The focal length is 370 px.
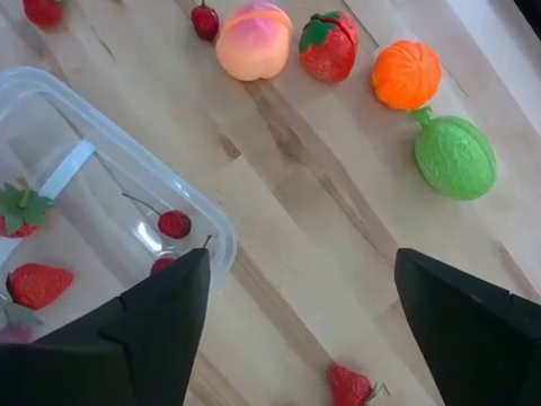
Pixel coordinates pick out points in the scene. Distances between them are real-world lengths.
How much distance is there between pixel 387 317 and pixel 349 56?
208 millimetres

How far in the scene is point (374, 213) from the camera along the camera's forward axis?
0.30 m

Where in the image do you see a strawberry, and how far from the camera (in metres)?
[327, 49], 0.257 metres

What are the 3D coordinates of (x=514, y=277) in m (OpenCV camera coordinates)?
(0.215, 0.066, 0.315)

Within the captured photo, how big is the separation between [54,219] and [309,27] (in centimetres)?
23.3

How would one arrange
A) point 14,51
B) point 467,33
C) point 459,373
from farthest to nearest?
point 467,33 → point 14,51 → point 459,373

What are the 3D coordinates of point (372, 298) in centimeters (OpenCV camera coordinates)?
(8.4, 7.8, 30.0)

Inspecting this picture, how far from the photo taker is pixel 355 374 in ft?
0.94

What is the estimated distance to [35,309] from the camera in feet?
0.83

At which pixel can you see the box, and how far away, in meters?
(55,227), 0.271 meters

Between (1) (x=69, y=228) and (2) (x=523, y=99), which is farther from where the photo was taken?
(2) (x=523, y=99)

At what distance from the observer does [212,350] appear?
0.28 meters

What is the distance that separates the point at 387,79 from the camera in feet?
0.90

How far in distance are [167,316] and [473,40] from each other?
34.9 cm

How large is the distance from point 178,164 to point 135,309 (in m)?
0.23

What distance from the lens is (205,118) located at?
285mm

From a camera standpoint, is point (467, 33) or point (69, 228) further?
point (467, 33)

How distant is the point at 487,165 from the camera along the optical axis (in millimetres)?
266

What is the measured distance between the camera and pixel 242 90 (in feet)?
0.95
